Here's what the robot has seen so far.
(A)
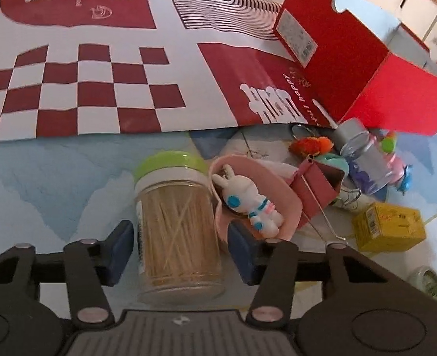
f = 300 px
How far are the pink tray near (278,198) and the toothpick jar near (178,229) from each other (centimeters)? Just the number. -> 10.0
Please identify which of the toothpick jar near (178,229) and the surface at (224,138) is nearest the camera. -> toothpick jar near (178,229)
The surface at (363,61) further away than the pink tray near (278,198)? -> Yes
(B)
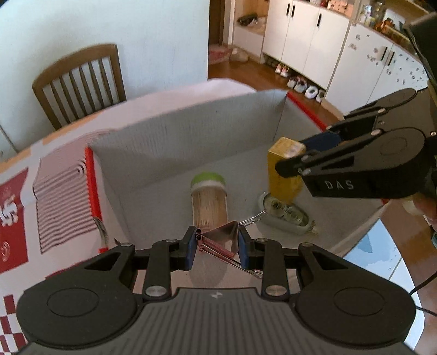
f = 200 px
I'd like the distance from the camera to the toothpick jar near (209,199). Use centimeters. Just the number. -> 23.9
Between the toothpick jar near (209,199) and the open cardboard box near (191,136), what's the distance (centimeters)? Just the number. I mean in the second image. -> 8.7
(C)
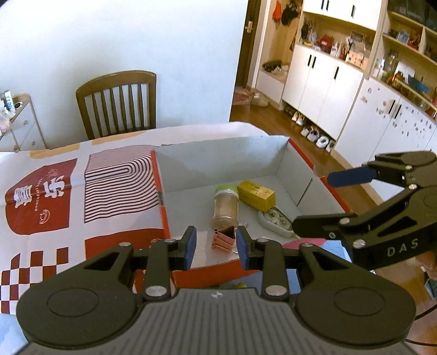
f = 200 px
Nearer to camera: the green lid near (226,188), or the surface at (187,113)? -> green lid near (226,188)
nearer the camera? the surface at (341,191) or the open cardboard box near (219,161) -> open cardboard box near (219,161)
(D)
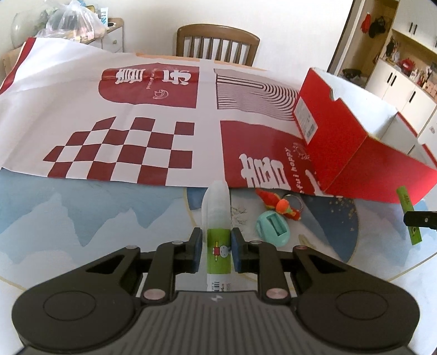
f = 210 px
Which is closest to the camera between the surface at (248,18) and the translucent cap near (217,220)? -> translucent cap near (217,220)
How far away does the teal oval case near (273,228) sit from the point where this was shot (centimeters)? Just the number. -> 19.6
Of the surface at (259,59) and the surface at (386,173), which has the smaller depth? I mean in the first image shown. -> surface at (386,173)
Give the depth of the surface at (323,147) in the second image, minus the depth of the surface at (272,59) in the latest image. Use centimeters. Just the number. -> -92.9
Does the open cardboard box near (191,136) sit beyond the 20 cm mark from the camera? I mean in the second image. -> Yes
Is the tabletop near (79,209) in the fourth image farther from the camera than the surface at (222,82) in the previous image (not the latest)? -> No
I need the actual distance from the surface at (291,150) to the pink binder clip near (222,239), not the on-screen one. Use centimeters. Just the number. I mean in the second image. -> 10.9
